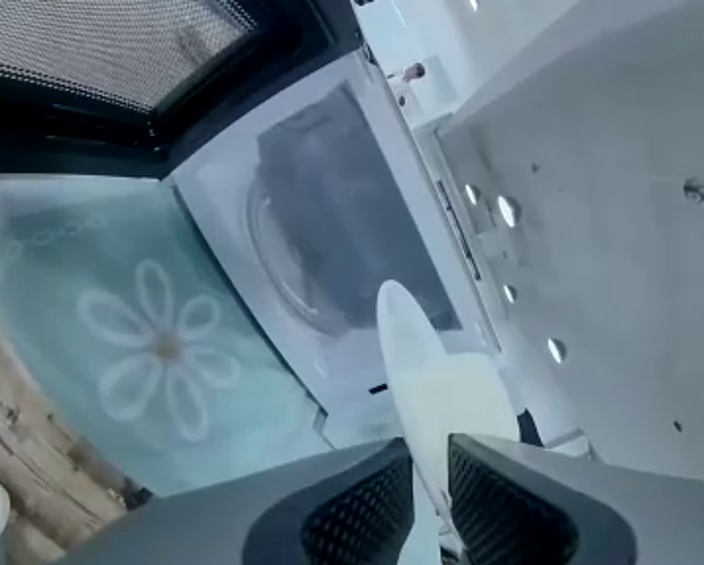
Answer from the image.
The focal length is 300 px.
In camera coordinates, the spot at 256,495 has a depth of 6.9 centimeters.
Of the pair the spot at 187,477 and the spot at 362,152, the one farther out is the spot at 362,152.
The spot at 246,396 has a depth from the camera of 29.5 centimeters.
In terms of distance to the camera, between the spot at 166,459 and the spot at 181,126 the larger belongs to the spot at 181,126.
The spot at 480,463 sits 8.0 centimeters from the camera.
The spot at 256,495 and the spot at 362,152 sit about 28.3 centimeters from each other.
